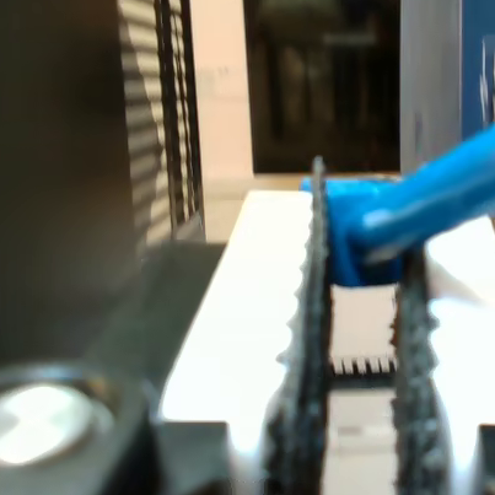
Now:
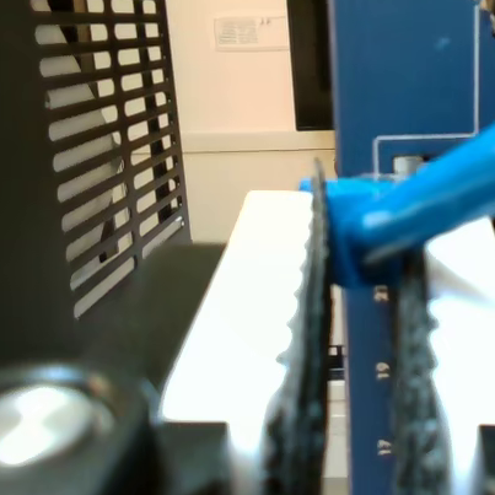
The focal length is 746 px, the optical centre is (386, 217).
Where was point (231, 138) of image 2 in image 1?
hidden
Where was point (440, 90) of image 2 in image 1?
out of view
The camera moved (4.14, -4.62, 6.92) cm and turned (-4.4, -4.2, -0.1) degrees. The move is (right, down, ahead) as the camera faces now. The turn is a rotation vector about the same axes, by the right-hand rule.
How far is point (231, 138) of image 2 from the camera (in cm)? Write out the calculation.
Same point in image 1: hidden, so can't triangulate
Depth by eye ≈ 233.8 cm
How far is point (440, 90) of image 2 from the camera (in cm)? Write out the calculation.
Same point in image 1: out of view, so can't triangulate
Depth by eye ≈ 11.7 cm
